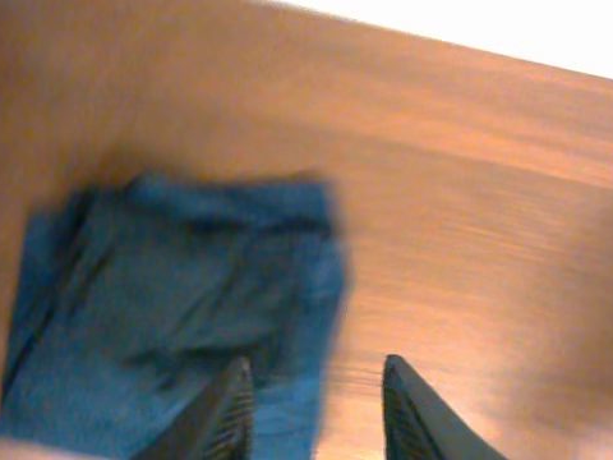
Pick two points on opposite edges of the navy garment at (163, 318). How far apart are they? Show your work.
Actual size ≈ 29.6 cm
Edge pixels: (14, 312), (333, 325)
Size in pixels = sqrt((333 - 14)^2 + (325 - 312)^2) = 319 px
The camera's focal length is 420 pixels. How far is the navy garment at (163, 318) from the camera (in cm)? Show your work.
Depth = focal length * actual size / size in pixels = 420 * 29.6 / 319 = 39.0 cm
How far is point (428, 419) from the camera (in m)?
0.064
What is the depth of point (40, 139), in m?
0.420
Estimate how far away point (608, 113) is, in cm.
50.4
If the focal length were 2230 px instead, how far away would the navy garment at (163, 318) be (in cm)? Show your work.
Depth = focal length * actual size / size in pixels = 2230 * 29.6 / 319 = 206.9 cm
